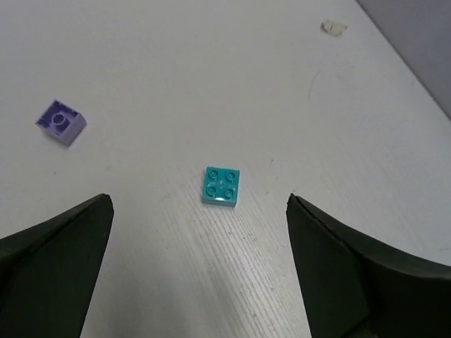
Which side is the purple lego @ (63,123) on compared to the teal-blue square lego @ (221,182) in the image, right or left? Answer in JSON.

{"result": "left"}

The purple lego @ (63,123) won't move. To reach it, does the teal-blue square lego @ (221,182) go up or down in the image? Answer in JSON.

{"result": "up"}

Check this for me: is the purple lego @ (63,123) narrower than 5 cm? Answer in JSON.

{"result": true}

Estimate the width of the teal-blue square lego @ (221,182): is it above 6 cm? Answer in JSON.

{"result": false}

